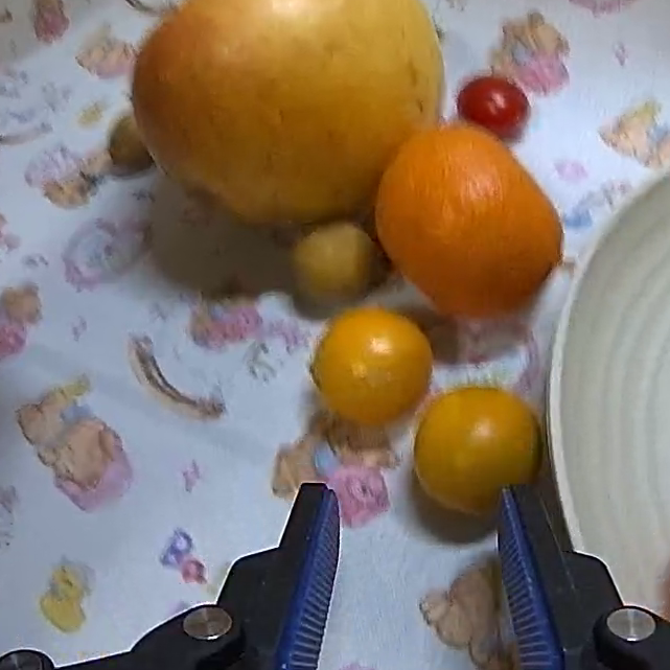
estimated width of the loose orange - 49 millimeters
foreground pick, the loose orange vs the small tan fruit at (332, 261) - the loose orange
less depth (the yellow fruit at (477, 449) vs the cream plate) - the yellow fruit
